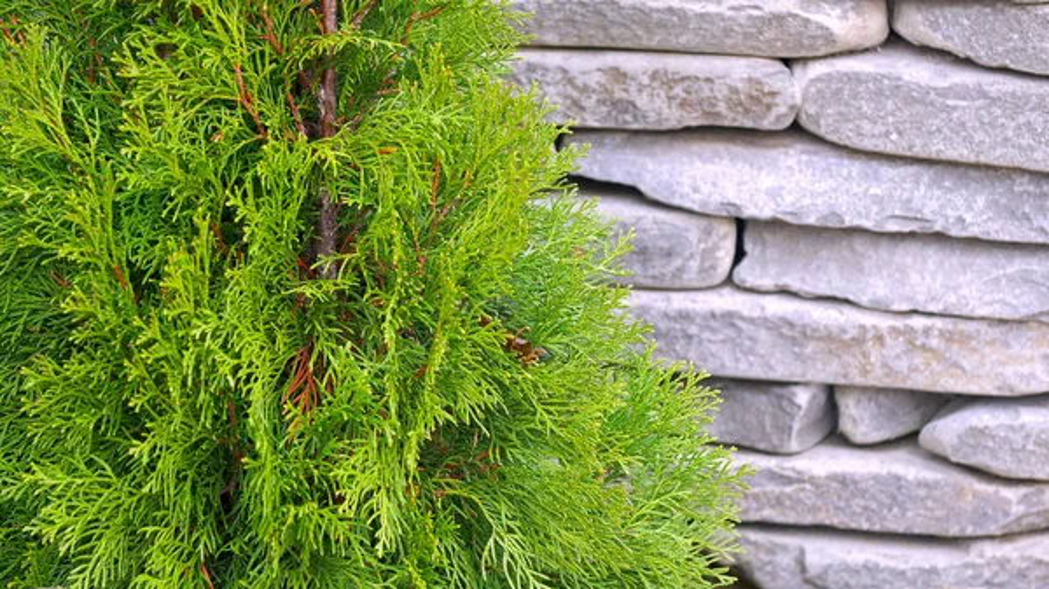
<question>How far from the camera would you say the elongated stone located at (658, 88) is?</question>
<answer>Roughly 1544 mm</answer>
